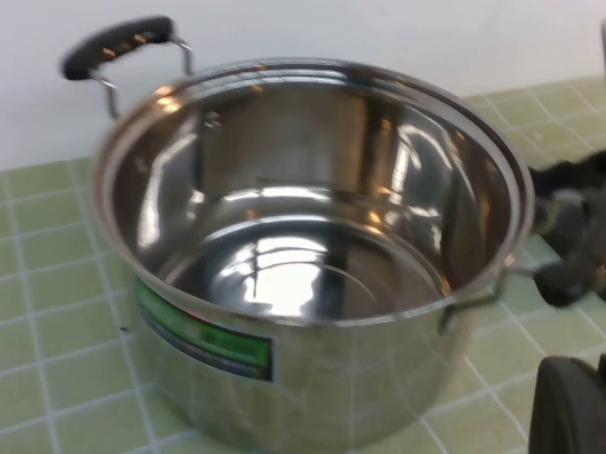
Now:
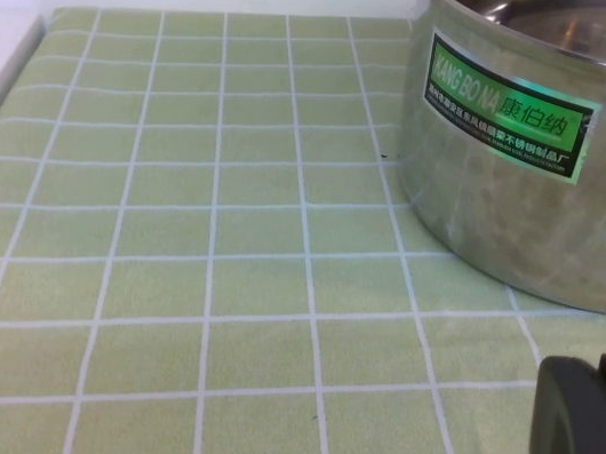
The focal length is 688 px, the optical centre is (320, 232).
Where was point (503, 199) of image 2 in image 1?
[226, 396]
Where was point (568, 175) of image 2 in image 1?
[269, 380]
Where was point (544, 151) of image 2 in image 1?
[245, 366]
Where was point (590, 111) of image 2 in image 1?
[271, 340]
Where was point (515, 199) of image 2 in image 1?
[235, 397]
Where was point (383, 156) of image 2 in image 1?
[123, 328]
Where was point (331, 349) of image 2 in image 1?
out of view
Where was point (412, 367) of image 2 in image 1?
out of view
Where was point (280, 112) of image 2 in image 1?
[11, 301]
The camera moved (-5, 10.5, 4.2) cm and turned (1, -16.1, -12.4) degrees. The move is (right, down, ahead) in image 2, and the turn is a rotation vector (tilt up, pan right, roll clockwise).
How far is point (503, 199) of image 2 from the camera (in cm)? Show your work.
Same point in image 1: (226, 396)
Lens distortion: small
Corrected for the turn = (226, 396) rotated by (-1, 16.1, 12.4) degrees = (385, 405)
Shift in y = 405 - 199 = 206 px
Pixels from centre = 405 - 232 = 173 px
Depth = (focal length * move down - pixels from centre * move ahead) / shift = (688 * 10.5 - 173 * 4.2) / 206 = (7224 - 726.6) / 206 = 6497.4 / 206 = 31.5 cm
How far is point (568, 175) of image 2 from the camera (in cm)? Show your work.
Same point in image 1: (269, 380)
Lens distortion: small
Corrected for the turn = (269, 380) rotated by (-1, 16.1, 12.4) degrees = (430, 401)
Shift in y = 401 - 175 = 226 px
Pixels from centre = 401 - 232 = 169 px
Depth = (focal length * move down - pixels from centre * move ahead) / shift = (688 * 10.5 - 169 * 4.2) / 226 = (7224 - 709.8) / 226 = 6514.2 / 226 = 28.8 cm
